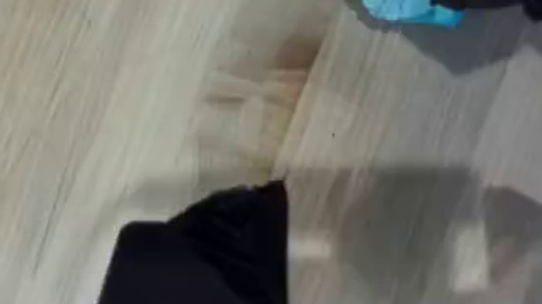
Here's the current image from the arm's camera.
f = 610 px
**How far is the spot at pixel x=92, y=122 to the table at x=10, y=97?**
Between the spot at pixel x=92, y=122 and the table at x=10, y=97, the distance is 0.046 metres.

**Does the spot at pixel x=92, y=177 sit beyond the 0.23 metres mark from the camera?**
Yes

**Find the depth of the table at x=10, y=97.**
In this image, the depth of the table at x=10, y=97 is roughly 0.321 metres.

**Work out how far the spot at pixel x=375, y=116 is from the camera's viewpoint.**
From the lens, the spot at pixel x=375, y=116 is about 0.306 metres away.

